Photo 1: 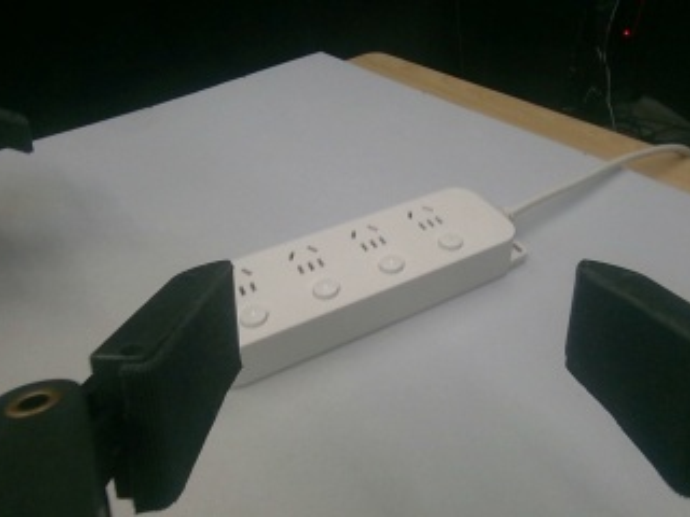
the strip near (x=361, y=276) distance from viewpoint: 10.6 inches
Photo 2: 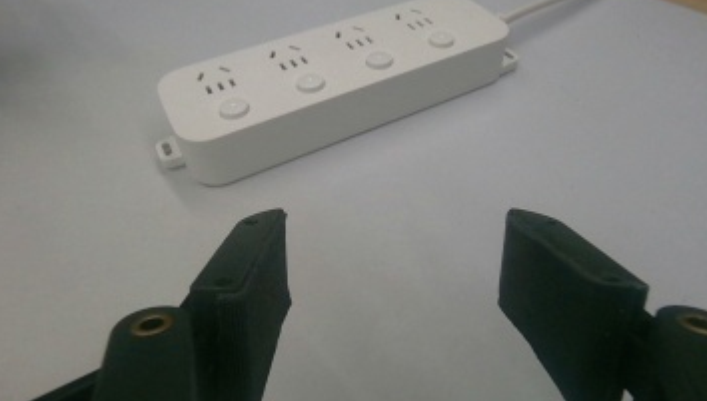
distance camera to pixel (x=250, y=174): 9.0 inches
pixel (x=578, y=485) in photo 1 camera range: 8.1 inches
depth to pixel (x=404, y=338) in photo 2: 6.8 inches
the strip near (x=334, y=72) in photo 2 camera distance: 9.2 inches
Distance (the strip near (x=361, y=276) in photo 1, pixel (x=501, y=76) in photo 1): 59.5 inches
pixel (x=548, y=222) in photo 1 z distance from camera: 13.7 inches
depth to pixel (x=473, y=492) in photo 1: 8.2 inches
